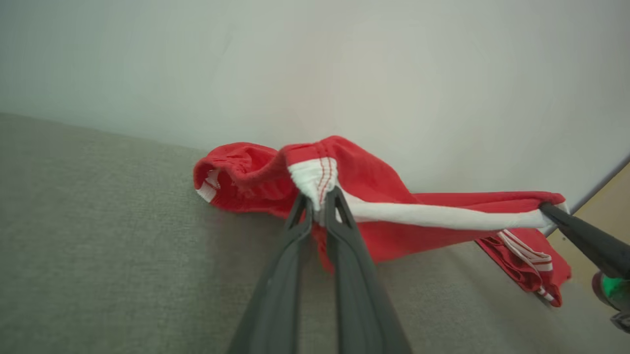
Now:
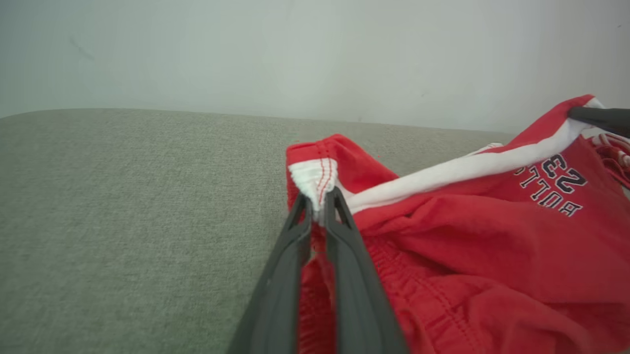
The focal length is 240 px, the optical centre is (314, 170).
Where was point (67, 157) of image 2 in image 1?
out of view
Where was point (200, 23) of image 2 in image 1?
[95, 48]
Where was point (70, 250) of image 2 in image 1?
out of view
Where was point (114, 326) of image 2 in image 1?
out of view
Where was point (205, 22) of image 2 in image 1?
[102, 48]
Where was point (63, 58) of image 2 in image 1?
out of view
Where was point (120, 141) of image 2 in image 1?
out of view
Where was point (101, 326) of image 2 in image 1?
out of view
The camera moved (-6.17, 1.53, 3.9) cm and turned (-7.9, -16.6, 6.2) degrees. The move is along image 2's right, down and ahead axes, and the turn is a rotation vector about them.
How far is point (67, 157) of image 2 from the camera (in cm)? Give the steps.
Match in image 1: out of view, so can't triangulate
Estimated depth ≈ 16.6 cm
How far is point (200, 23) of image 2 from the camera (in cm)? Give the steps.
Match in image 1: (95, 48)
Lens distortion: too large to triangulate
Estimated depth ≈ 31.1 cm
